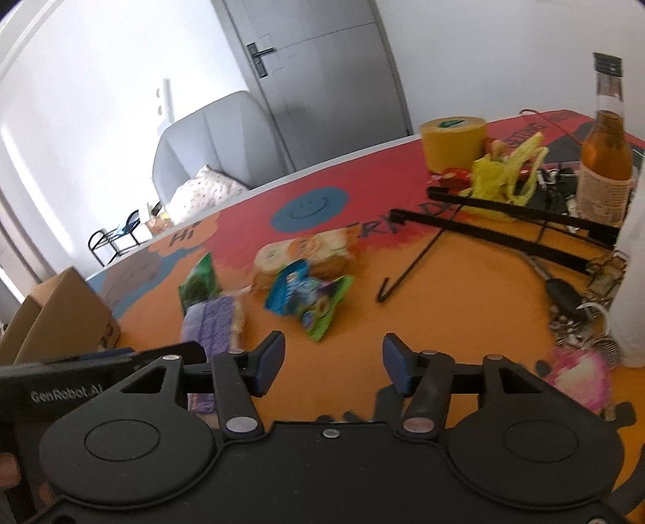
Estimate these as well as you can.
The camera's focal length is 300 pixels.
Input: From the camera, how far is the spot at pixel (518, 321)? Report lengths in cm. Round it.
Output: That's 16 centimetres.
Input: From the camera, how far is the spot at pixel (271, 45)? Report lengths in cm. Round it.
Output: That's 137 centimetres.
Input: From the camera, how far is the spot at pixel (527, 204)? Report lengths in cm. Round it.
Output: That's 22 centimetres.
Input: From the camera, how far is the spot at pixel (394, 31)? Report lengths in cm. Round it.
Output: That's 122 centimetres.
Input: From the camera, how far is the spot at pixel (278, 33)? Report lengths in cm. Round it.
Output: That's 133 centimetres.
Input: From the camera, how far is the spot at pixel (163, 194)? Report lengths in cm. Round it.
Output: That's 89 centimetres.
